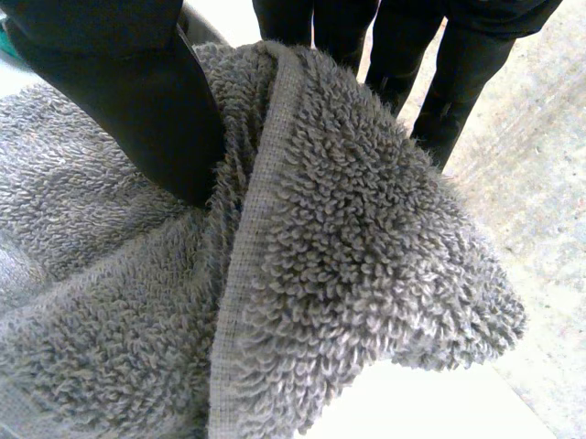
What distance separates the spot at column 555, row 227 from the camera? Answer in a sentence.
From the lens, the spot at column 555, row 227 is about 57.7 centimeters away.

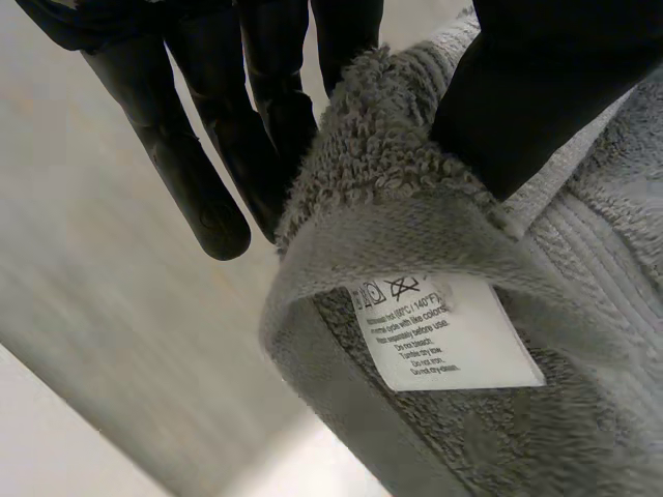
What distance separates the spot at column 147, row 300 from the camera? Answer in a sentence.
From the lens, the spot at column 147, row 300 is about 55.2 centimeters away.

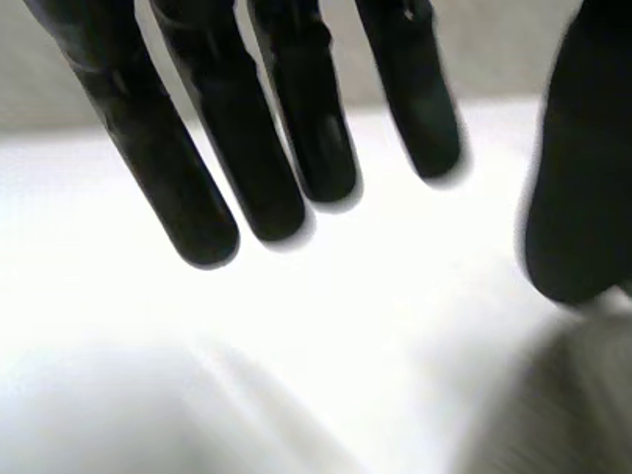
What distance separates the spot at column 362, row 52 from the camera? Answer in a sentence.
From the lens, the spot at column 362, row 52 is about 74.6 centimeters away.

